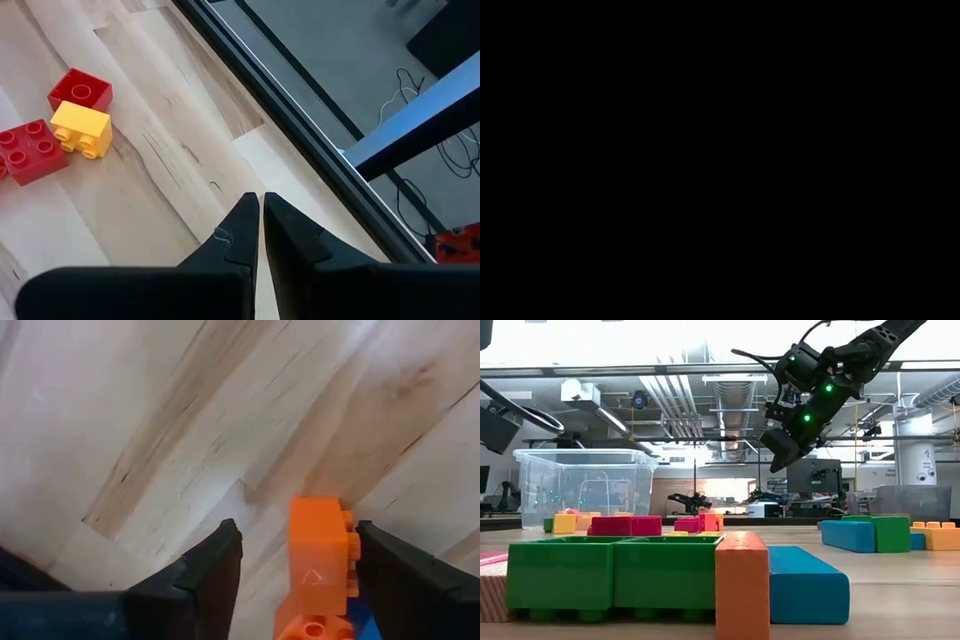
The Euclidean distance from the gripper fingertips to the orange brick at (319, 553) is 2.0 cm.
